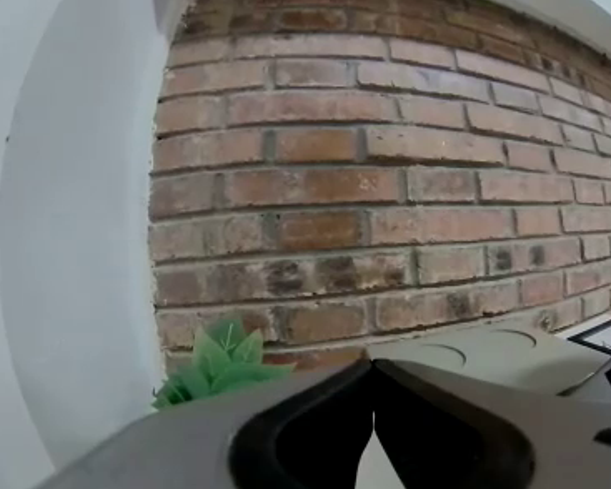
Q1. Give the depth of the point at <525, 143> relative to the camera. Answer in millimeters. No need to be exact. Leave out the unit.
A1. 305

Q2. How far back from the lens is the point at <193, 245> in millimeters? No need to be exact. Leave out the unit.
A2. 328

Q3. Would you say the point at <168, 117> lies more than 200 millimeters from where the camera is?
A3. yep

